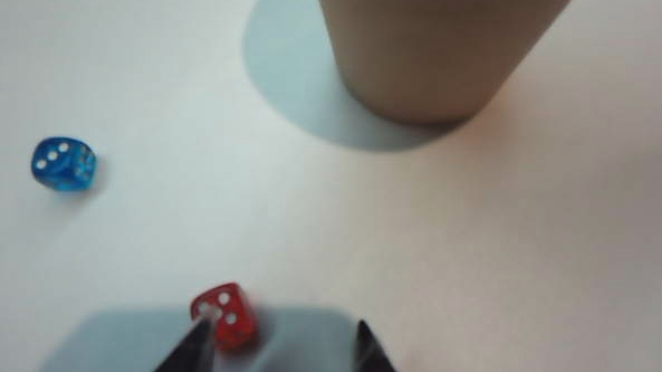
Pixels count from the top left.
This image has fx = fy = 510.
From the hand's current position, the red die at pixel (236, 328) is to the left.
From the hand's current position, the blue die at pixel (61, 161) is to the left.
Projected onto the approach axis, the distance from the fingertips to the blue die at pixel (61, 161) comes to 0.05 metres.
